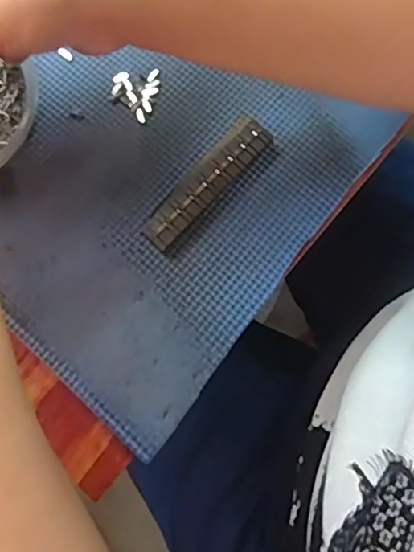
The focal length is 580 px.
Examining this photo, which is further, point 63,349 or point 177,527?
point 177,527

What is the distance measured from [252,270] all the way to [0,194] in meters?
0.164

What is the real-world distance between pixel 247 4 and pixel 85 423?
243 millimetres

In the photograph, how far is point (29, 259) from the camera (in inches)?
13.88

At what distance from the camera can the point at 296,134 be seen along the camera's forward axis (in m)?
0.362

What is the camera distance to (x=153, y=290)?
34.6 cm

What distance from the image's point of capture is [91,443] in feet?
1.121

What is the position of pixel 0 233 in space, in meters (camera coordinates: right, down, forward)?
(-0.128, -0.027, 0.357)

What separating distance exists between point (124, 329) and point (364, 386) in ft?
0.480

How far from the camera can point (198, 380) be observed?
1.113ft

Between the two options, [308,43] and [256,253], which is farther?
[256,253]

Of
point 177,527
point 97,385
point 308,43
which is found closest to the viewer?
point 308,43

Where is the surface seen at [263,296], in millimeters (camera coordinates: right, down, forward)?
(33, 11, 349)

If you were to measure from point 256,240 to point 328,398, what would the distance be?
12.8 centimetres

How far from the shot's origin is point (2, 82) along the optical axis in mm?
329

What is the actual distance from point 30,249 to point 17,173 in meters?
0.050

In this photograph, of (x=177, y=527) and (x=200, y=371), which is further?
(x=177, y=527)

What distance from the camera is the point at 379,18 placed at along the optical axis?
9.53 inches

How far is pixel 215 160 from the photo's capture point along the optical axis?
0.348 metres

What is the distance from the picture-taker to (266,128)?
14.33 inches

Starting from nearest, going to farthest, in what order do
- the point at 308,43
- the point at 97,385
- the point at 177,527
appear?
the point at 308,43 < the point at 97,385 < the point at 177,527

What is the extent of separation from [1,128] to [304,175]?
0.187 metres

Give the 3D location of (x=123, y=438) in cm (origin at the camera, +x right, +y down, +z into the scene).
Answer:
(-4.6, 8.7, 33.5)
